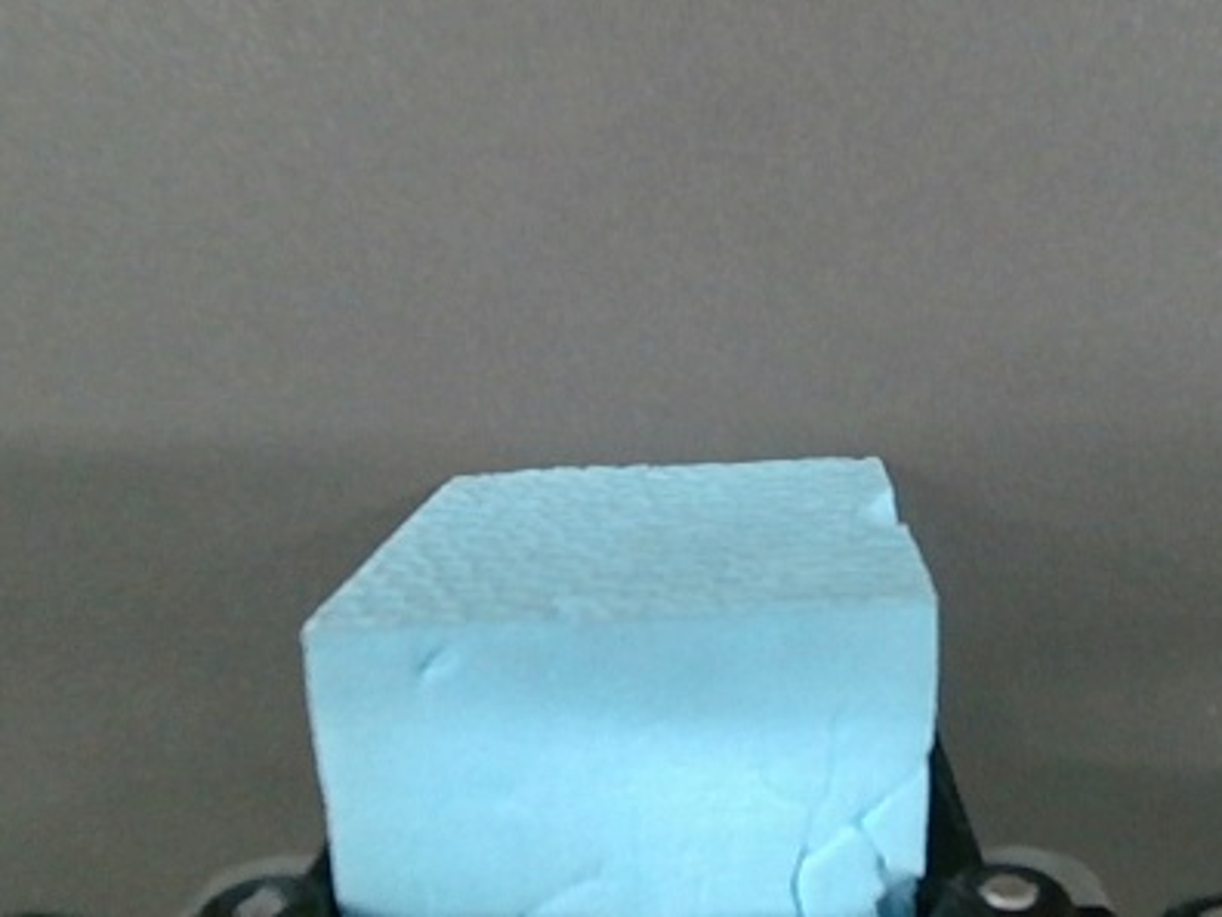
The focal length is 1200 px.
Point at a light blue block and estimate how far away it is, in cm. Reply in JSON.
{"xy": [624, 705], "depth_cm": 11.7}
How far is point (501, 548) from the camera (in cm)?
14.0
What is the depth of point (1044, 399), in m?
0.16
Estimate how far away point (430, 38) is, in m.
0.16
